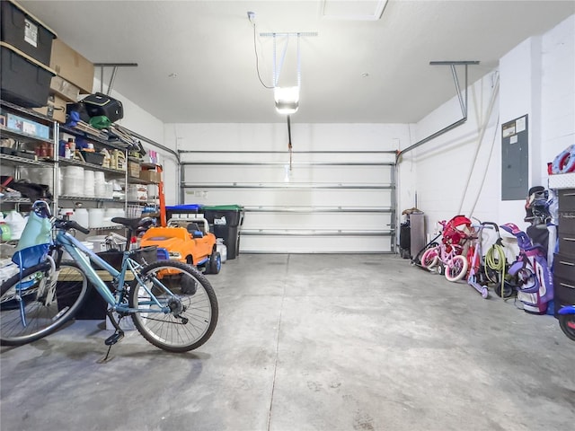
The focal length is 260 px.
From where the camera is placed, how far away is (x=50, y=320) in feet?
6.62

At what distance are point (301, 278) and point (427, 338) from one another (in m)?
1.89

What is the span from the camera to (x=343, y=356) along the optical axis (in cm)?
165

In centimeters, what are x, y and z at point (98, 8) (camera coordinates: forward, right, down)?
(239, -176, -192)

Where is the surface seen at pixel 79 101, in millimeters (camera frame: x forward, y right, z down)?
(3051, -2467, -1348)

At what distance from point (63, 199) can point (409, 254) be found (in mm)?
5609

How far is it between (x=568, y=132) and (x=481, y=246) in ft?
5.68

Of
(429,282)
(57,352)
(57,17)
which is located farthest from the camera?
(429,282)

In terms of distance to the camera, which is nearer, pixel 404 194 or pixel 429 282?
pixel 429 282

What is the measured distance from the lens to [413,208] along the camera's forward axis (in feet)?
17.5

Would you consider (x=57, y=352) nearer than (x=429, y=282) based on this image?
Yes

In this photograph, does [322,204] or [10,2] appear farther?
[322,204]

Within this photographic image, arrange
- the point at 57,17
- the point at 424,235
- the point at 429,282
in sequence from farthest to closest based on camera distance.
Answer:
the point at 424,235 → the point at 429,282 → the point at 57,17

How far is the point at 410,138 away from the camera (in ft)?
18.9

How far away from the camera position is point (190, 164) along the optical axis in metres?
5.83

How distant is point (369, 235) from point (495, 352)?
413 cm

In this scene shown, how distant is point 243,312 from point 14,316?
182 centimetres

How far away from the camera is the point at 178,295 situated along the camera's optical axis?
1.71 m

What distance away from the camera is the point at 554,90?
2.65 m

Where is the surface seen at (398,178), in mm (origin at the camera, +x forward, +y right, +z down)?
(5754, 2482, -834)

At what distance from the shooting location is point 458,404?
48.8 inches

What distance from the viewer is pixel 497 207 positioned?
11.4 feet

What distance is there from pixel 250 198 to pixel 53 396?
4.72m
